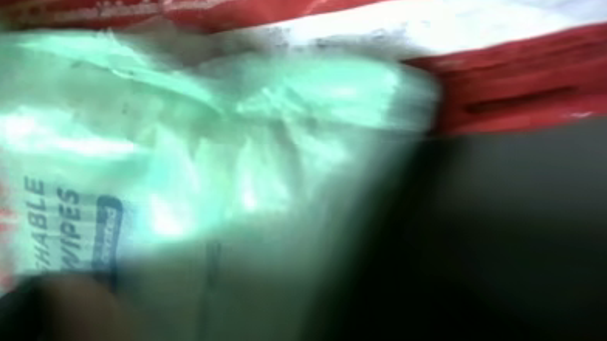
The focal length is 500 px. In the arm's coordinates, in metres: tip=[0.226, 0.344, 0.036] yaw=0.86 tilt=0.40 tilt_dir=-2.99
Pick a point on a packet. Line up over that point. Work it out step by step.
Packet: pixel (137, 169)
Where the gripper would land: (230, 304)
Offset right in the picture ≈ -0.014 m
Offset up in the picture ≈ 0.028 m
Picture right, in the arm's axes = (cos(yaw), sin(yaw)) = (cos(0.86), sin(0.86)) = (0.652, 0.758)
Picture up, in the arm's axes = (-sin(yaw), cos(yaw)) = (-0.758, 0.652)
Move = offset right × picture right + offset up × picture up = -0.014 × (0.652, 0.758) + 0.028 × (-0.758, 0.652) = (-0.030, 0.008) m
Target = tip + move = (0.226, 0.344) + (-0.030, 0.008) = (0.196, 0.352) m
Length of the move = √((-0.030)² + 0.008²) = 0.031 m
Lined up already (within 0.02 m)? 0.031 ≥ 0.02, so no
